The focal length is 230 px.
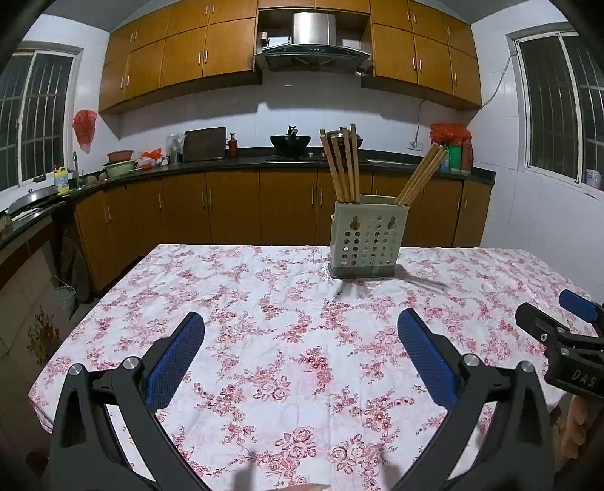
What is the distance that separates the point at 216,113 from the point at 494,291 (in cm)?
221.9

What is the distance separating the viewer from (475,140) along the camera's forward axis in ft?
5.182

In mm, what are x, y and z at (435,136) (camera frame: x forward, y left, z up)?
(1724, -1243, 1000)

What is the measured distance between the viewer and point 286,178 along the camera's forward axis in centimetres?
146.1

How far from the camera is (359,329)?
0.295 metres

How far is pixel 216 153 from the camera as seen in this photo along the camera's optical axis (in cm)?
183.0

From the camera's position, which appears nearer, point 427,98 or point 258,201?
point 258,201

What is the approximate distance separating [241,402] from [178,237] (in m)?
1.678

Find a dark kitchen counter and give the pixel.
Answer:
(264,157)

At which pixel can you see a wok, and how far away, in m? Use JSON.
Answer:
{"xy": [290, 144], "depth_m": 1.529}

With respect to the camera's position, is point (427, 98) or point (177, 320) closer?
point (177, 320)

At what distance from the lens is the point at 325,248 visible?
0.535m

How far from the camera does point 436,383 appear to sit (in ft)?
0.216

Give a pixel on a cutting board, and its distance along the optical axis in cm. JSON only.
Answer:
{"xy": [205, 144], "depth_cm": 180.0}

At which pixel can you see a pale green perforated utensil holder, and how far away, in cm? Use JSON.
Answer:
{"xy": [365, 240], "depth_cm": 39.1}

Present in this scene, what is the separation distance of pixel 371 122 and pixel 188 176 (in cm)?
158.1

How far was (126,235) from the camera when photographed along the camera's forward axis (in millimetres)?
1480

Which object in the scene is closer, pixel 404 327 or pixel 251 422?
pixel 404 327

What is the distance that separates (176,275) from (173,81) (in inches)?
70.91

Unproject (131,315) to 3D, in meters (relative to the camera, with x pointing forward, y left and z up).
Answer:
(0.282, 0.265, -0.111)

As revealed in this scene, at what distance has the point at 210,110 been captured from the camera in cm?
173.7
